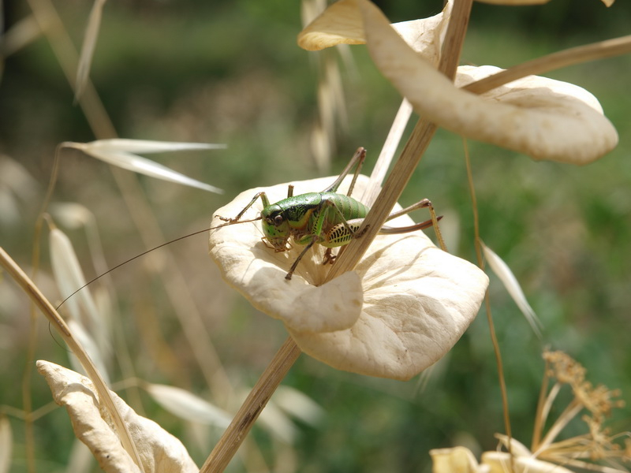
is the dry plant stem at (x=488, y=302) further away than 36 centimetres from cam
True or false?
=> False
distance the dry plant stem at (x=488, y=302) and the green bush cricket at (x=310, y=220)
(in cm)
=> Roughly 4.3 centimetres
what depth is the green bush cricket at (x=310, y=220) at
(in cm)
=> Roughly 20.0 centimetres
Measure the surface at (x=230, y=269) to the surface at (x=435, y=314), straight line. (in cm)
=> Roughly 3.9 centimetres
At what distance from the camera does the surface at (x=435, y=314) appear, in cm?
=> Roughly 16.5 centimetres
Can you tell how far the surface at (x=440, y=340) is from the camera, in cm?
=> Roughly 16.2 centimetres
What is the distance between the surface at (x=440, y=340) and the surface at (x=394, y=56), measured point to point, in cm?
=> Roughly 5.4 centimetres
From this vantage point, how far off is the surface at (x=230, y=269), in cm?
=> Roughly 16.2 centimetres
